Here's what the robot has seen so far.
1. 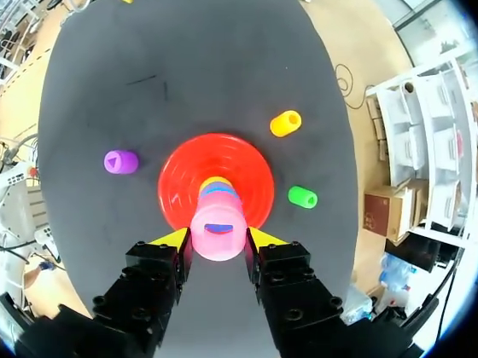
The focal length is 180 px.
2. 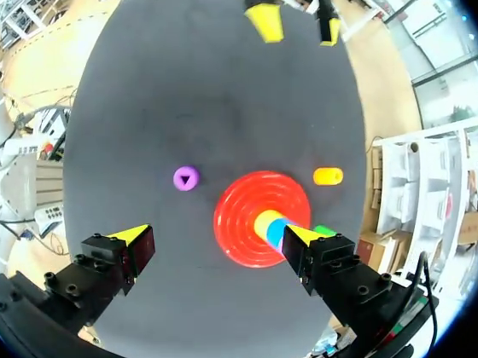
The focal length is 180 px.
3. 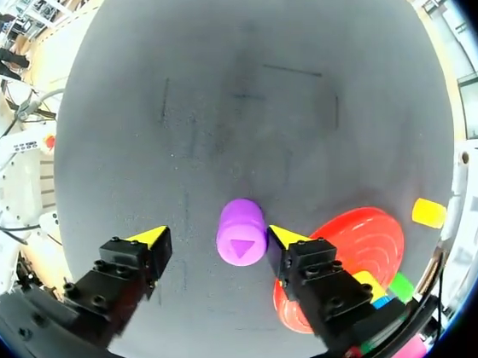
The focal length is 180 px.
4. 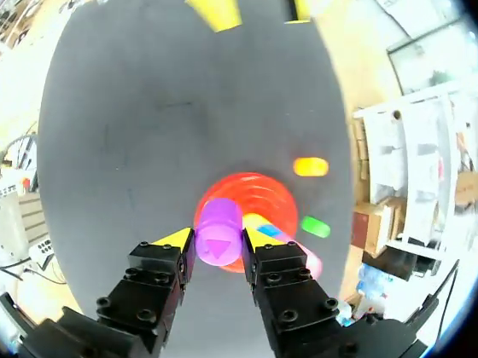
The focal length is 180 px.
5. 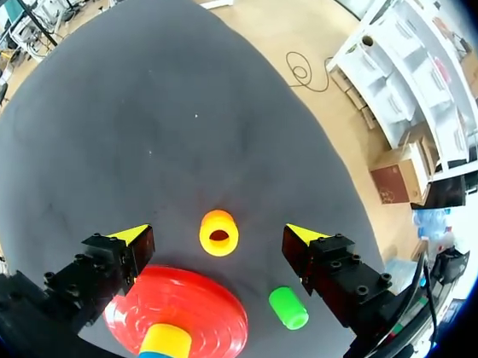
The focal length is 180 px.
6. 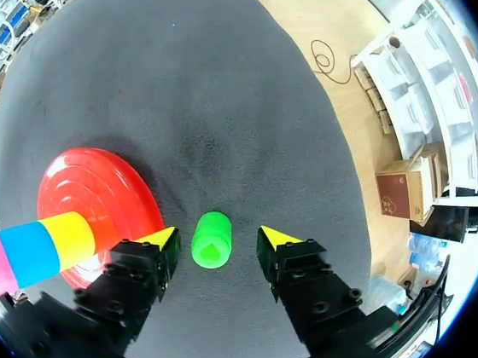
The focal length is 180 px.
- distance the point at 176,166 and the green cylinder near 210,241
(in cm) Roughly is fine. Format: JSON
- {"answer_cm": 7}
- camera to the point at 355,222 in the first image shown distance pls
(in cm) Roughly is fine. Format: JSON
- {"answer_cm": 31}
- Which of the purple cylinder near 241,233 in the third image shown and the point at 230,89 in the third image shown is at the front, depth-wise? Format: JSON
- {"answer": "purple cylinder near 241,233 in the third image shown"}
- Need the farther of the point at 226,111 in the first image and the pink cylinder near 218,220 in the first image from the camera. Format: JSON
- {"answer": "point at 226,111 in the first image"}
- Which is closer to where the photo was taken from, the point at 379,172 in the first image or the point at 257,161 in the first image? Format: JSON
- {"answer": "point at 257,161 in the first image"}
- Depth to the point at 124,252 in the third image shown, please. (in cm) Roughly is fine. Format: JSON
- {"answer_cm": 6}
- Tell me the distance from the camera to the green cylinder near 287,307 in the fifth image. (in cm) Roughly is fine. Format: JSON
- {"answer_cm": 14}
